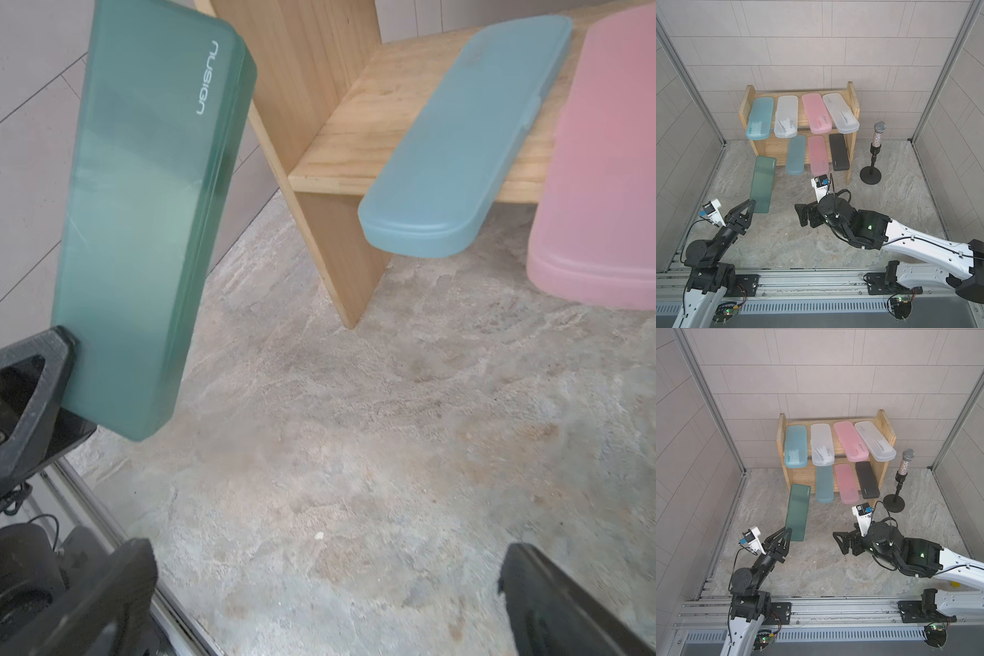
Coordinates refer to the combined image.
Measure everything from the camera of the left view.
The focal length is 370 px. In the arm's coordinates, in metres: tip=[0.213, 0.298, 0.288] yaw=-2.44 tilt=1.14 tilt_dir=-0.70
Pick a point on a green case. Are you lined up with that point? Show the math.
Green case: at (152, 216)
Where the gripper would land if it went straight down: (449, 618)
Error right in the image ~ -0.084 m
Error up in the image ~ 0.142 m
Image right, in the arm's axes = (cos(yaw), sin(yaw)) = (cos(-2.44), sin(-2.44)) = (-0.764, -0.645)
Image up, in the arm's axes = (-sin(yaw), cos(yaw)) = (0.645, -0.764)
Move = error right * image right + error up * image up = -0.084 * (-0.764, -0.645) + 0.142 * (0.645, -0.764) = (0.156, -0.054) m
Goal = tip + move = (0.213, 0.298) + (0.156, -0.054) = (0.369, 0.244) m
Length of the move = sqrt(0.156**2 + (-0.054)**2) = 0.165 m
Lined up (within 0.02 m)? 0.165 >= 0.02, so no
